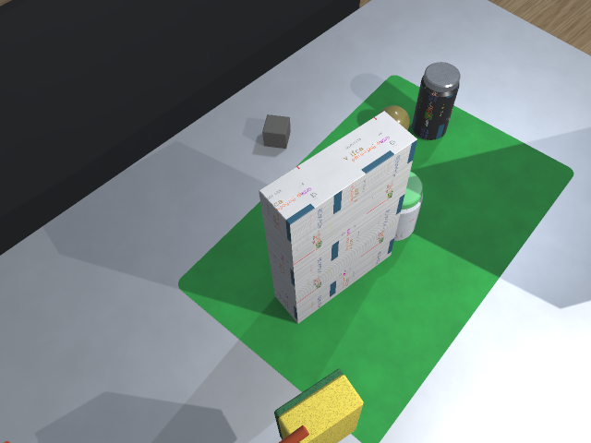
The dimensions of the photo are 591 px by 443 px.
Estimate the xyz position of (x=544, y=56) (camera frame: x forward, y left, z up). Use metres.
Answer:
(1.088, -0.480, 0.318)

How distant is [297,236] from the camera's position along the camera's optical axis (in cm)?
61.4

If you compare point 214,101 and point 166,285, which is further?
point 214,101

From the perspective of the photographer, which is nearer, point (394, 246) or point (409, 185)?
point (409, 185)

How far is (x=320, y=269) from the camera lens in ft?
2.385

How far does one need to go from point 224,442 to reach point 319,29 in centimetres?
106.7

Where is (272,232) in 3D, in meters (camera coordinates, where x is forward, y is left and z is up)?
(0.653, 0.026, -0.012)

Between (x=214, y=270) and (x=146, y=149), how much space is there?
1.656 ft

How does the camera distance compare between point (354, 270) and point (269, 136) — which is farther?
point (269, 136)

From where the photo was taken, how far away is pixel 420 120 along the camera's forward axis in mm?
955

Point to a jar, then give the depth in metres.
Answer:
(436,101), 0.901 metres

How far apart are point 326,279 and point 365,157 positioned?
0.679 feet

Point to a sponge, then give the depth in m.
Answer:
[322, 411], 0.506 m

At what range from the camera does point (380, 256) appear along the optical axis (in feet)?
2.770

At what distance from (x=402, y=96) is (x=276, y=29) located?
1.406ft

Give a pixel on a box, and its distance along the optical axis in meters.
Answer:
(336, 214), 0.638 meters

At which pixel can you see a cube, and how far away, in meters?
[276, 131], 0.960 meters

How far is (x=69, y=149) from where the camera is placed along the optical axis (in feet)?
3.624

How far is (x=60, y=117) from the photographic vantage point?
3.420 feet

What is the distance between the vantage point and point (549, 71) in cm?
106.7

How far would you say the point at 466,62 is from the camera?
108.7cm
